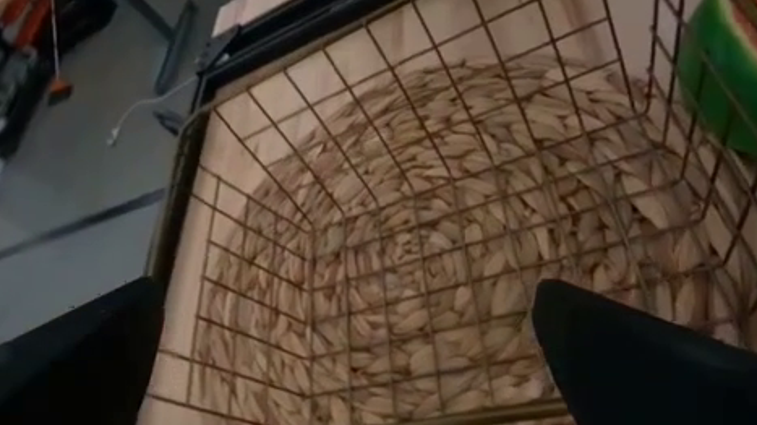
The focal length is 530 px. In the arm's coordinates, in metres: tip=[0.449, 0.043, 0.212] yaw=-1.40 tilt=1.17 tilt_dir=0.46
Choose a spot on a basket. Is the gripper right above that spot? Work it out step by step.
Basket: pixel (457, 153)
Where the gripper would land: (488, 423)
Error right in the picture ~ -0.007 m
Error up in the picture ~ 0.224 m
Picture right, in the arm's axes = (cos(yaw), sin(yaw)) = (cos(-1.40), sin(-1.40)) = (0.170, -0.985)
Picture up, in the arm's axes = (-sin(yaw), cos(yaw)) = (0.985, 0.170)
Move = error right * picture right + error up * picture up = -0.007 * (0.170, -0.985) + 0.224 * (0.985, 0.170) = (0.219, 0.045) m
Target = tip + move = (0.449, 0.043) + (0.219, 0.045) = (0.668, 0.088) m
Distance to move = sqrt(0.219**2 + 0.045**2) = 0.224 m
Lined up (within 0.02 m)? 0.224 >= 0.02, so no
